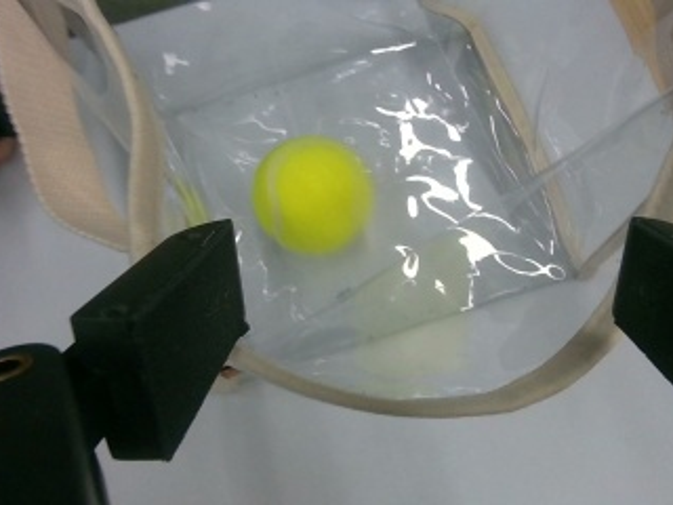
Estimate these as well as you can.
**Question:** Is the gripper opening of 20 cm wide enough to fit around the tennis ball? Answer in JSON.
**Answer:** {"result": true}

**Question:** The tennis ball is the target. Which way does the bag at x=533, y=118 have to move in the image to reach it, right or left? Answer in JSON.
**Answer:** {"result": "left"}

